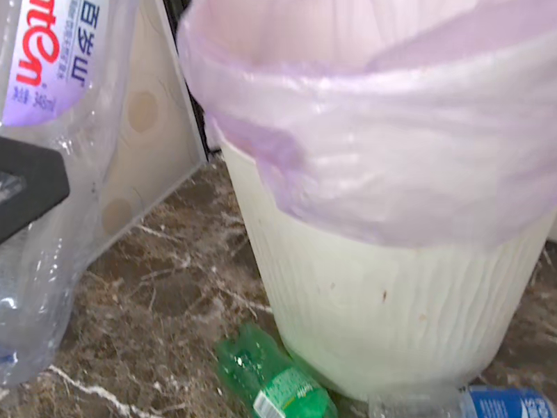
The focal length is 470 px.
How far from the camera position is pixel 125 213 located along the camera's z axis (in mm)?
723

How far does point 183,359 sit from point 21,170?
37.5 cm

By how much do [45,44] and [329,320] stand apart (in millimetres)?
270

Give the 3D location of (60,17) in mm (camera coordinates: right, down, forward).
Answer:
(-71, -57, 150)

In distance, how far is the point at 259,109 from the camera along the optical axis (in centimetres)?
24.6

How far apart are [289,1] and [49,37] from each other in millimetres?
309

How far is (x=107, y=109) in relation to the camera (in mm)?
165

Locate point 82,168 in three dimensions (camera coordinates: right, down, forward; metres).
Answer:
(-0.070, -0.013, 0.160)

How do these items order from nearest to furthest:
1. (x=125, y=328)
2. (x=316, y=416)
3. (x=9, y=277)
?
(x=9, y=277)
(x=316, y=416)
(x=125, y=328)

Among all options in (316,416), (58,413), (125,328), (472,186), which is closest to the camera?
(472,186)

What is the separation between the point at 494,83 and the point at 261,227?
0.168 meters

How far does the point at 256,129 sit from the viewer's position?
0.251m

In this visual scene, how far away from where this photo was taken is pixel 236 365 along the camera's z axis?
40.7 centimetres

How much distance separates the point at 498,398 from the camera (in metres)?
0.350

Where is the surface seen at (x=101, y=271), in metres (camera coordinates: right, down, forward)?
(-0.243, 0.081, 0.604)

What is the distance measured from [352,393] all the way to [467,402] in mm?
100

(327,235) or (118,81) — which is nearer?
(118,81)

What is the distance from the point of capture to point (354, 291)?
1.060 ft

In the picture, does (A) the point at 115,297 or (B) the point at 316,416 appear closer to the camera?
(B) the point at 316,416

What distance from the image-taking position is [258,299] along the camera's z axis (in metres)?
0.532

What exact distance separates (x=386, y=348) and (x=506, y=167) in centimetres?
16.4

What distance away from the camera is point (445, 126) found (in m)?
0.229

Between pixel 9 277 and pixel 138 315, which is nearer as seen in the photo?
pixel 9 277
